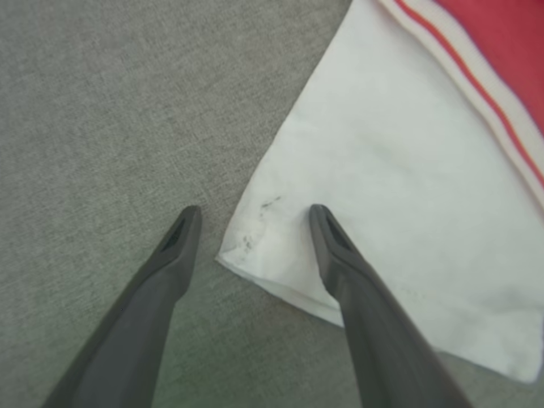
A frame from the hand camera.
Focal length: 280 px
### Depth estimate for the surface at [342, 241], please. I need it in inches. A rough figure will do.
4 in

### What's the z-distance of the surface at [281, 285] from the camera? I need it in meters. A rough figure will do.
0.10 m

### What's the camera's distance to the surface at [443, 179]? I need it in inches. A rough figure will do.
4 in

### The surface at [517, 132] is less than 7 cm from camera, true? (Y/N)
N

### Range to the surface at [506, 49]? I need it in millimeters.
116 mm

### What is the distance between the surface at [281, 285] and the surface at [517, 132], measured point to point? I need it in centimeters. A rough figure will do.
11 cm

